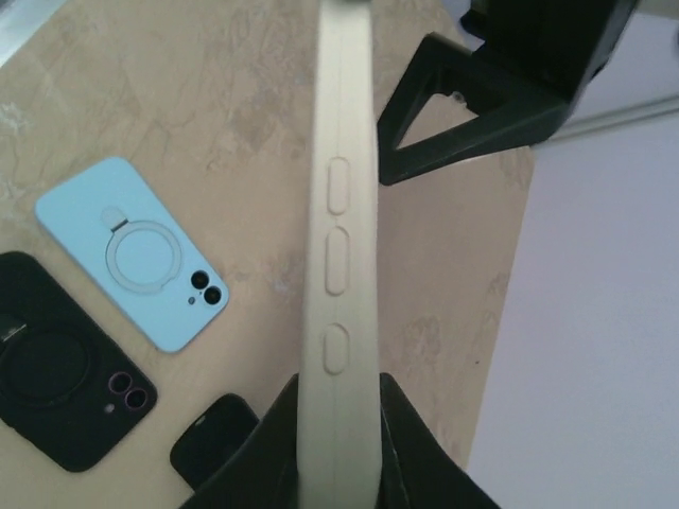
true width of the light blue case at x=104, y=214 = 2.9in
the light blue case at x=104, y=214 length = 5.9in
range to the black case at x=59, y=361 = 11.1in
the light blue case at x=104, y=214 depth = 11.9in
